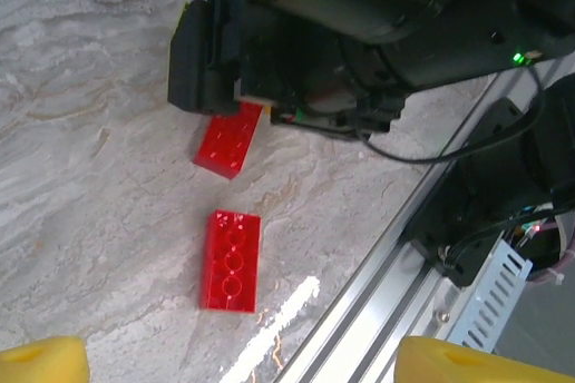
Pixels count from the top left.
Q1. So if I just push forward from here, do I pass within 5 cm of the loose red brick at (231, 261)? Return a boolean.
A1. false

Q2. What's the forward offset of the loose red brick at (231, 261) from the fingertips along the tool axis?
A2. 16.8 cm forward.

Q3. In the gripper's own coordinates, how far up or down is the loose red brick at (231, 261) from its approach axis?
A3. 8.7 cm down.

